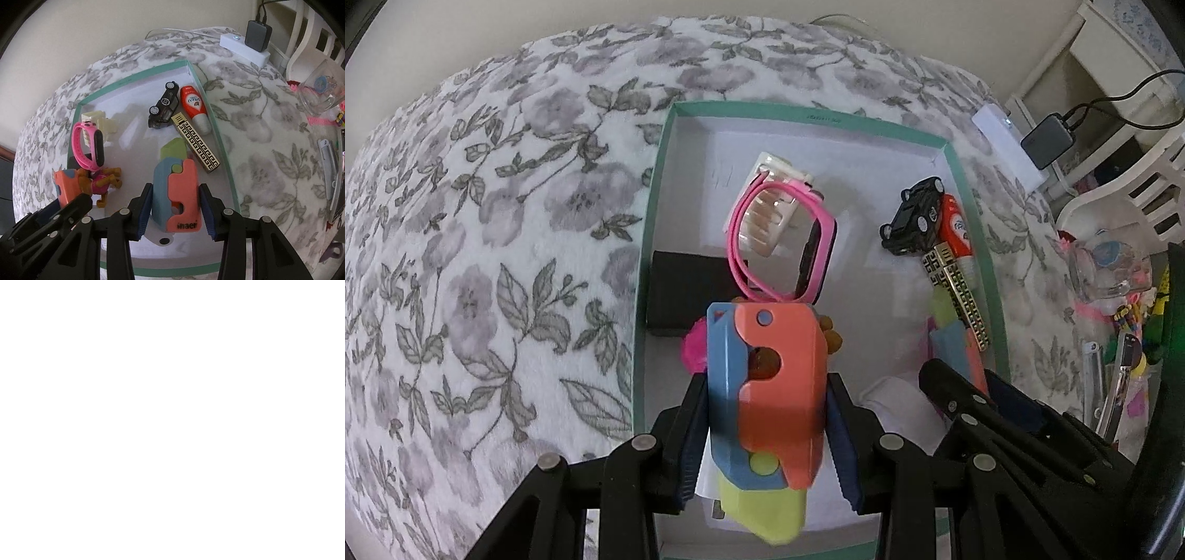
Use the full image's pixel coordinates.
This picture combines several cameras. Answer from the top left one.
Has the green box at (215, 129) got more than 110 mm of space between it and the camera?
yep
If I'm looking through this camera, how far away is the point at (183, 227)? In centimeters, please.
9.0 cm
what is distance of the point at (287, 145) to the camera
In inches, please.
5.5 in
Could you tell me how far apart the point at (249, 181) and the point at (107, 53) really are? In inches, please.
20.5 in
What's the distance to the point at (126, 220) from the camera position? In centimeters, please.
7.0 cm
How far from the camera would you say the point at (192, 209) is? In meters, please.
0.097 m
